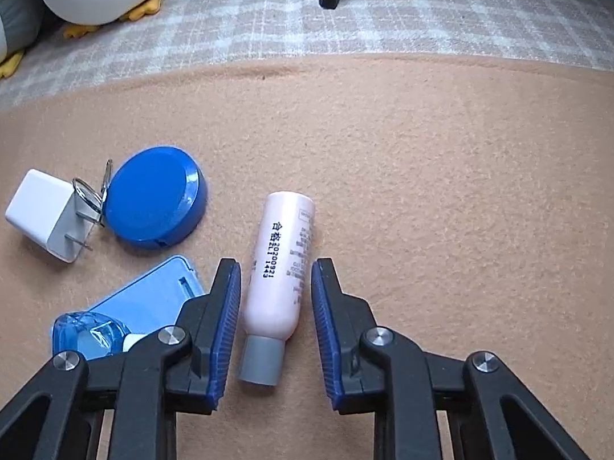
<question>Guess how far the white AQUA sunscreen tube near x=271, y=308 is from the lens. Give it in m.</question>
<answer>0.113</answer>
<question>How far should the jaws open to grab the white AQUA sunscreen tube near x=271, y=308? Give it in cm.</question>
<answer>1.9</answer>
